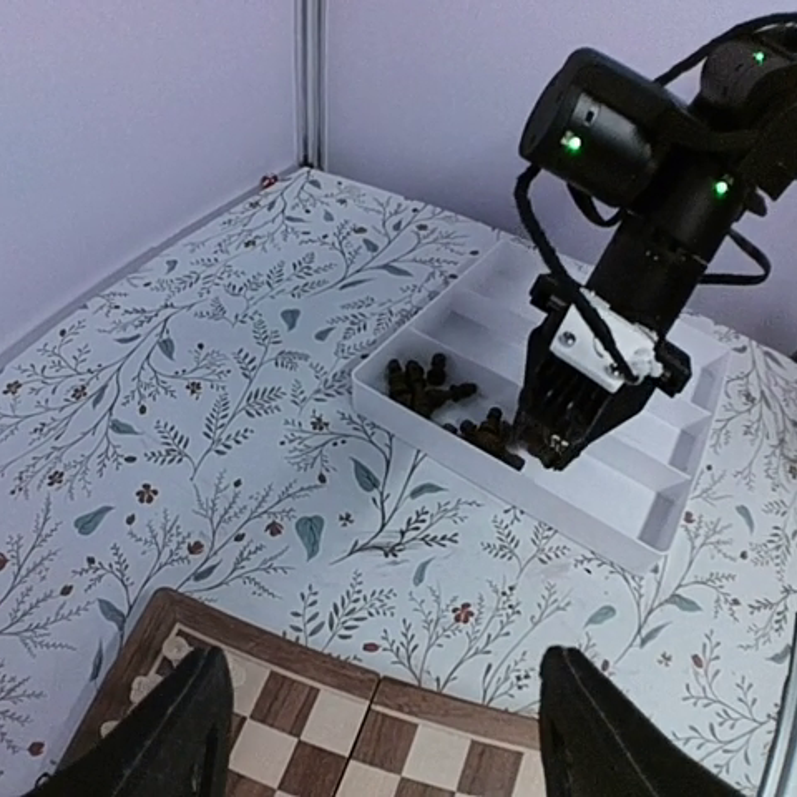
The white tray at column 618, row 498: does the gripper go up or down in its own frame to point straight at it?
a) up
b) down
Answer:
b) down
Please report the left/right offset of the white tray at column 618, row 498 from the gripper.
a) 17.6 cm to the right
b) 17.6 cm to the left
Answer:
a) 17.6 cm to the right
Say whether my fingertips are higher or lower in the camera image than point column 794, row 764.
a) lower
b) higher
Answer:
b) higher
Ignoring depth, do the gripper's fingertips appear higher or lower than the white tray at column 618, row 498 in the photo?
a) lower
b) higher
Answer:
a) lower
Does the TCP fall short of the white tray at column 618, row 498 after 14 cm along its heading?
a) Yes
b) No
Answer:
a) Yes
